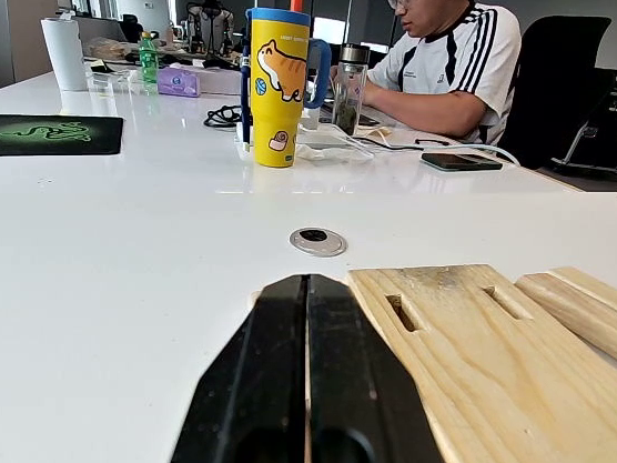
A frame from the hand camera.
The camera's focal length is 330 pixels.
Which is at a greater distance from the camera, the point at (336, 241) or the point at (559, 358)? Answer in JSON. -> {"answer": "point at (336, 241)"}
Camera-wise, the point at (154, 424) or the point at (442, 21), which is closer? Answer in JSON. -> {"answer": "point at (154, 424)"}
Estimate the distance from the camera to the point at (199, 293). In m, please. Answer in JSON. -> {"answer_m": 0.242}
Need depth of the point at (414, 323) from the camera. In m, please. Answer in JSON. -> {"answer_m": 0.203}
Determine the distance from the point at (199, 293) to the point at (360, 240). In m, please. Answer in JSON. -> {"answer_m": 0.172}
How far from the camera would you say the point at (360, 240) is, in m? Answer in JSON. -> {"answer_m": 0.344}
